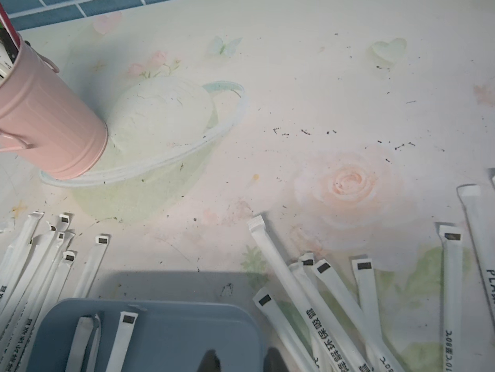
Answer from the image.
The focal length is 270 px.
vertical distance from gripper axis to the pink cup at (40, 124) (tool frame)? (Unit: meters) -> 0.038 up
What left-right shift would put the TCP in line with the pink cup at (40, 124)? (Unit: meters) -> 0.199 to the left
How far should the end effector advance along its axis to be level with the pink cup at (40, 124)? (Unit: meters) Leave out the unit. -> 0.212
